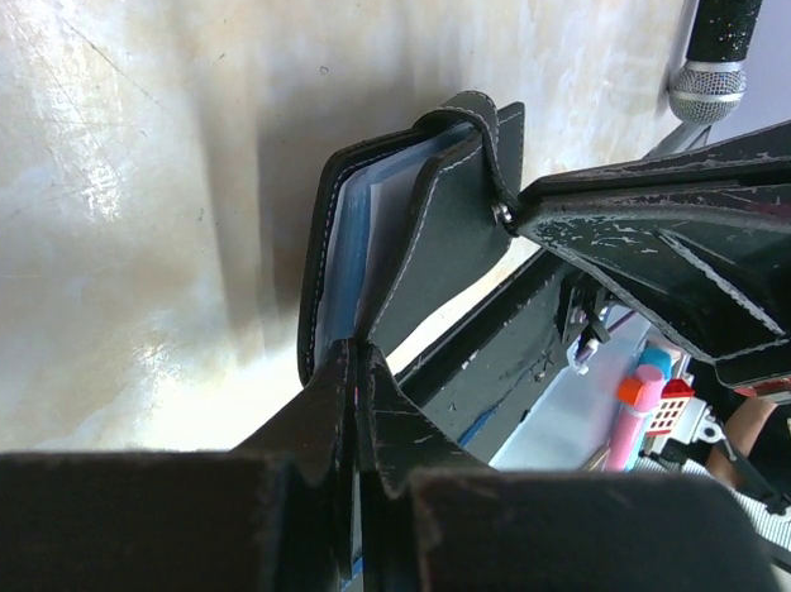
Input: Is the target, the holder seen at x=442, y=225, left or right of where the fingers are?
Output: Right.
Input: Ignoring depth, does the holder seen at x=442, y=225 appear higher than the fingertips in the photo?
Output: Yes.
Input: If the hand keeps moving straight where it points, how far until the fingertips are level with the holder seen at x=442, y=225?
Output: ~2.7 cm.
